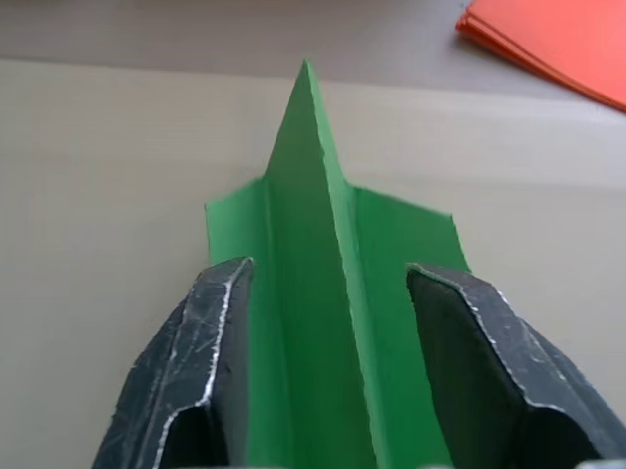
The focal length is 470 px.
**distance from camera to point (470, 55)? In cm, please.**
Its depth is about 24.0 centimetres.

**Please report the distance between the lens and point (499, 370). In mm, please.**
The camera is 63 millimetres from point (499, 370).

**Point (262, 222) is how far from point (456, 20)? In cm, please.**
roughly 18.6 centimetres

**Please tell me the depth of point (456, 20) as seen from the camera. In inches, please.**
The camera is 10.2 inches from point (456, 20).

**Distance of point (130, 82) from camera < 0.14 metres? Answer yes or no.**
No.

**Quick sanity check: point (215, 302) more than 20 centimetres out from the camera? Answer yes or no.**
No.

